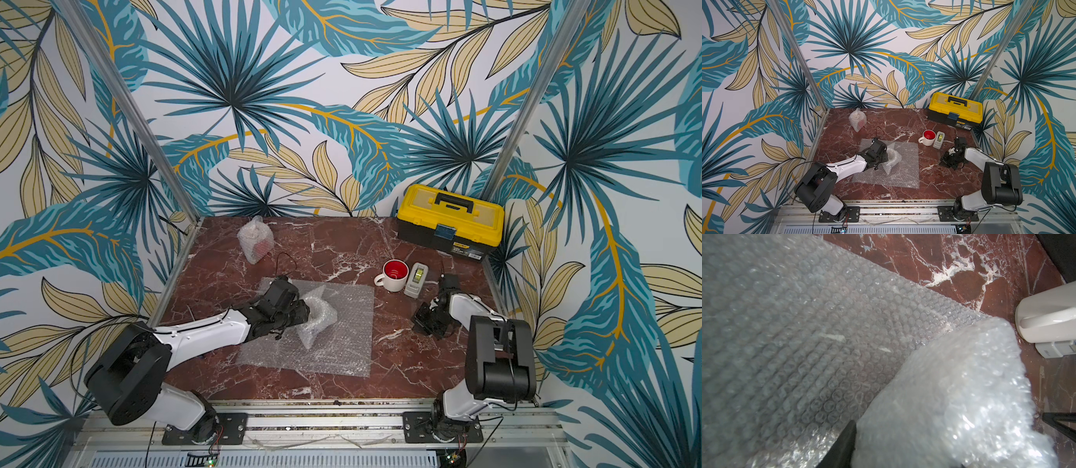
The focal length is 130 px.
whats the distance to the sheet at (x=803, y=325) from the gripper fingers
Options: 105 mm | 63 mm
Answer:
105 mm
